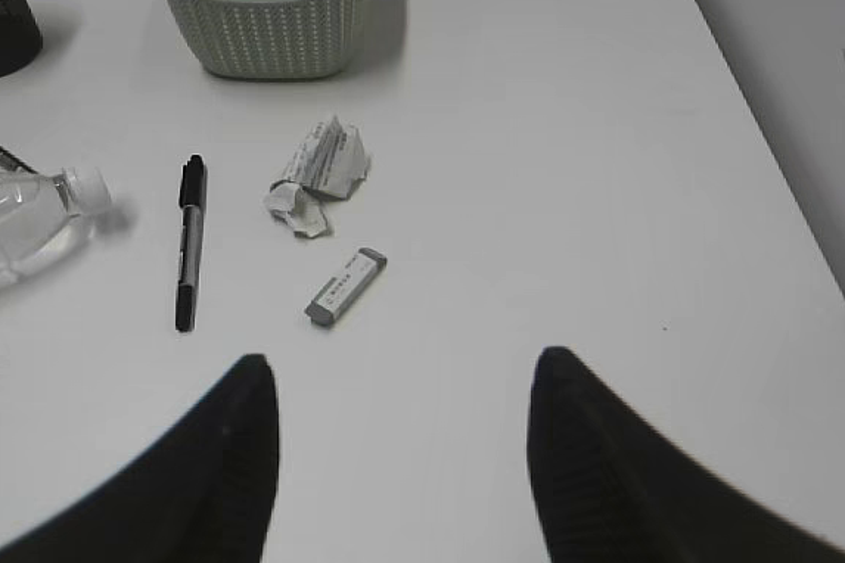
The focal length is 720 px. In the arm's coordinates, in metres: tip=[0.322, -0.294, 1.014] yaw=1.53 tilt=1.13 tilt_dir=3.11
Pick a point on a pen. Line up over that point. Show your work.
Pen: at (193, 173)
Going straight down, the gripper lands: below the picture
Offset right in the picture ≈ -0.138 m
Offset up in the picture ≈ 0.296 m
Picture right, in the arm's axes = (cos(yaw), sin(yaw)) = (cos(1.53), sin(1.53)) = (0.041, 0.999)
Picture up, in the arm's axes = (-sin(yaw), cos(yaw)) = (-0.999, 0.041)
Move = offset right × picture right + offset up × picture up = -0.138 × (0.041, 0.999) + 0.296 × (-0.999, 0.041) = (-0.301, -0.126) m
New position = tip + move = (0.322, -0.294) + (-0.301, -0.126) = (0.021, -0.420) m
Distance to move = √((-0.301)² + (-0.126)²) = 0.326 m
Lined up to begin with (within 0.02 m)? 0.326 ≥ 0.02, so no
